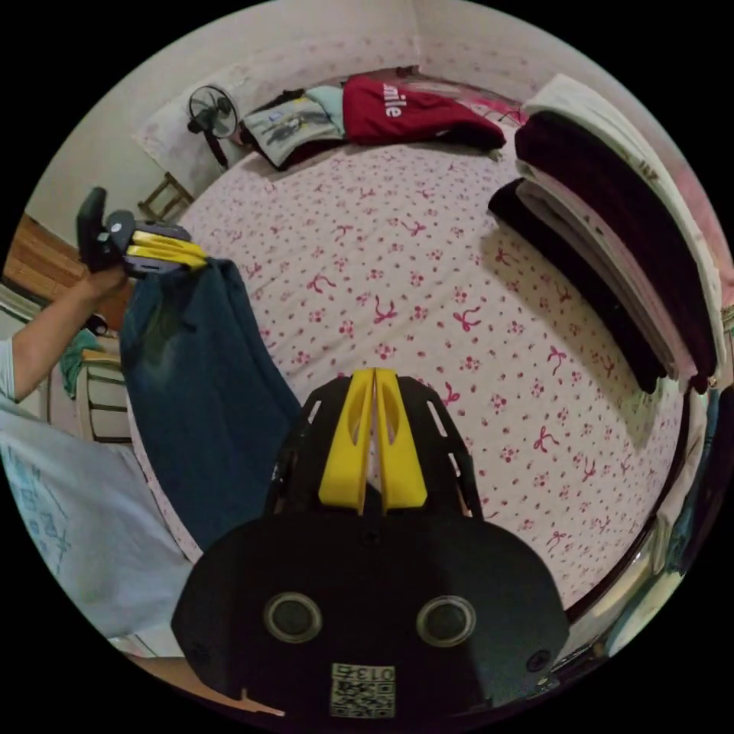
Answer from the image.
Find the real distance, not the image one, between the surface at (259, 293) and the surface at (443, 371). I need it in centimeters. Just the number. 25.4
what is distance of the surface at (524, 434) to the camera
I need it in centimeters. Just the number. 18.3
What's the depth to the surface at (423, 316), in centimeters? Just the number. 22.1
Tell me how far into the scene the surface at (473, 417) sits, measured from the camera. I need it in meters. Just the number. 0.196
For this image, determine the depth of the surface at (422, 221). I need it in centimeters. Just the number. 24.3
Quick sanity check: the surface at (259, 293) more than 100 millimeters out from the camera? Yep.
